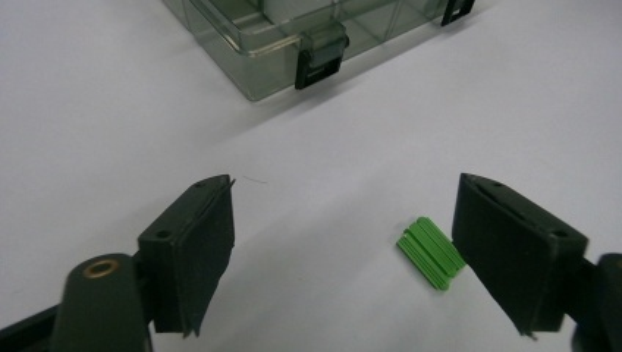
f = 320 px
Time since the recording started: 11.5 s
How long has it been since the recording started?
11.5 s
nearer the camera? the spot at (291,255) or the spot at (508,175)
the spot at (291,255)
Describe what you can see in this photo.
Two dark gripper fingers reach in from the lower left and right over a plain white surface. A small green ridged piece lies beside the right finger. At the top, part of a see-through plastic container with black latches is in view.
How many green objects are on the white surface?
One
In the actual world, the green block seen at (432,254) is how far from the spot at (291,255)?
around 57 mm
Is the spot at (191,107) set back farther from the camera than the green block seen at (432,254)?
yes
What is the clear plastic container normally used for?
Storing small items
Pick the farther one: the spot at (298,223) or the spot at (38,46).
the spot at (38,46)
